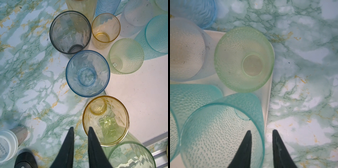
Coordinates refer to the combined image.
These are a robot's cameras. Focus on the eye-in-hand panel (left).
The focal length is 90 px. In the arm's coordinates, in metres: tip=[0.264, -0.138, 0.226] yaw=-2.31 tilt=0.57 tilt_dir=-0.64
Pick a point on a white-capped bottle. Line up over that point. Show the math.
White-capped bottle: pixel (2, 146)
Spot straight below the gripper: (83, 101)
Gap right in the picture ~ -0.215 m
Gap up in the picture ~ -0.101 m
Picture right, in the arm's axes = (cos(yaw), sin(yaw)) = (cos(-2.31), sin(-2.31)) = (-0.674, -0.739)
Picture up, in the arm's axes = (-sin(yaw), cos(yaw)) = (0.739, -0.674)
Move = gap right * picture right + gap up * picture up = -0.215 * (-0.674, -0.739) + (-0.101) * (0.739, -0.674) = (0.070, 0.227) m
New position = tip + move = (0.264, -0.138) + (0.070, 0.227) = (0.334, 0.089) m
Length of the move = sqrt(0.070**2 + 0.227**2) = 0.238 m
Already lined up (within 0.02 m)? 0.238 >= 0.02, so no
